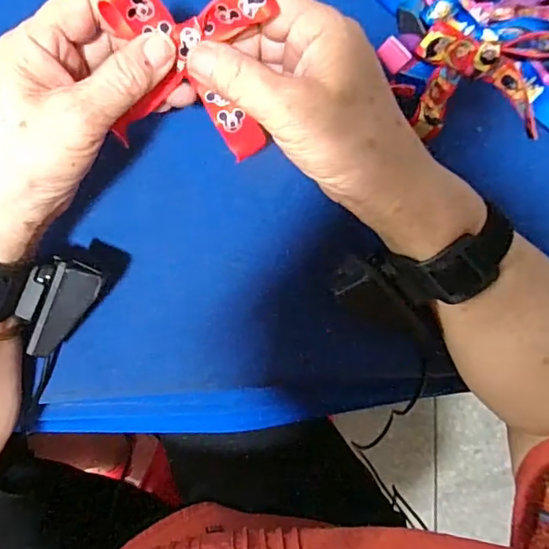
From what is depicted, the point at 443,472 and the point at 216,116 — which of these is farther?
the point at 443,472

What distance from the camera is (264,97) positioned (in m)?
0.257

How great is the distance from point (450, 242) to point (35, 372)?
0.269 m

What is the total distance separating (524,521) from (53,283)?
12.01 inches

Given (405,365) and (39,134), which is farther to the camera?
(405,365)

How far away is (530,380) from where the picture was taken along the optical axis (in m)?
0.331

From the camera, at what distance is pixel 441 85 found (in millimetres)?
379

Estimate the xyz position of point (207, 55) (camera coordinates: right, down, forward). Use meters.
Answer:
(-0.036, -0.112, 0.264)

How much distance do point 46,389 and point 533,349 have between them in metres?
0.305

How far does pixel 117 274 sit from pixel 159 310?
3.8 centimetres

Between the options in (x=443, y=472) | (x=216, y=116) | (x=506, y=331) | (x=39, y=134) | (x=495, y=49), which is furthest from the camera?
(x=443, y=472)

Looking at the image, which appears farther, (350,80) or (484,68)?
(484,68)

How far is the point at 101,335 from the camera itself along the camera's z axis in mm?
340

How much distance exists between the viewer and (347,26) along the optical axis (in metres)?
0.265

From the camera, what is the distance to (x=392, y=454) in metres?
1.189

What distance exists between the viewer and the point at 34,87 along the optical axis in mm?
240

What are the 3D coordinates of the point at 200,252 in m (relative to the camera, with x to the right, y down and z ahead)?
(-0.052, -0.015, 0.346)

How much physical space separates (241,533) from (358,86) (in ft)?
0.891

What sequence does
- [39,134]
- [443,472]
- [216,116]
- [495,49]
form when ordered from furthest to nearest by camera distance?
[443,472], [495,49], [216,116], [39,134]

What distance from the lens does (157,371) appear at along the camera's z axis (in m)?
0.348

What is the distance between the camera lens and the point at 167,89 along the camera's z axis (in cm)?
29.2

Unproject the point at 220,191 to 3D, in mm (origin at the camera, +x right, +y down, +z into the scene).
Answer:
(-38, -55, 344)

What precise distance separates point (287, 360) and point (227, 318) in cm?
6.2
